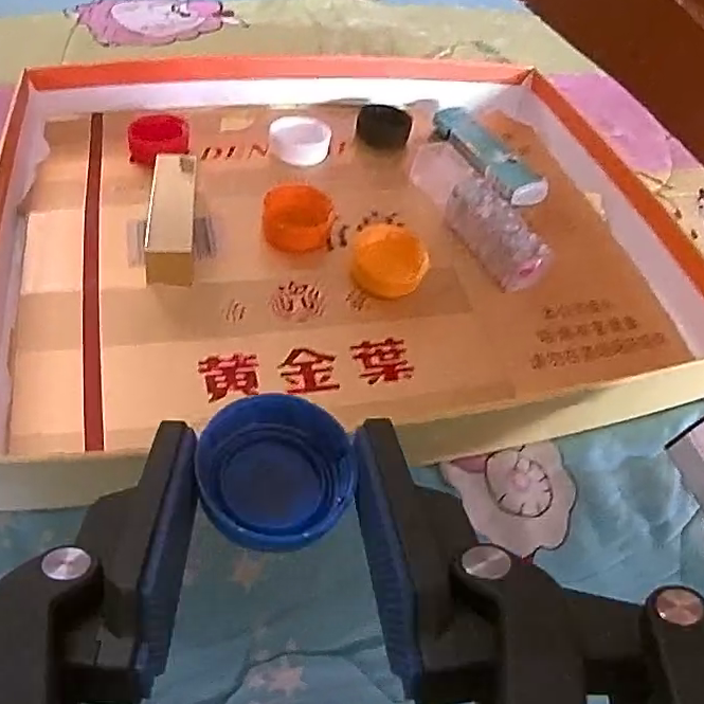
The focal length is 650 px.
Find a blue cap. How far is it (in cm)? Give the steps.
Position in the image: (275, 469)
Opposite edges: (274, 394), (274, 551)
Span in pixels = 551 − 394 = 157 px
Physical span ≈ 3.0 cm
Depth = focal length × physical span ÷ span in pixels = 650 × 3.0 ÷ 157 = 12.4 cm
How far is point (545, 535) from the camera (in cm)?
18.6
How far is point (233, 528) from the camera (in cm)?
11.3
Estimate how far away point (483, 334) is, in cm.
24.7
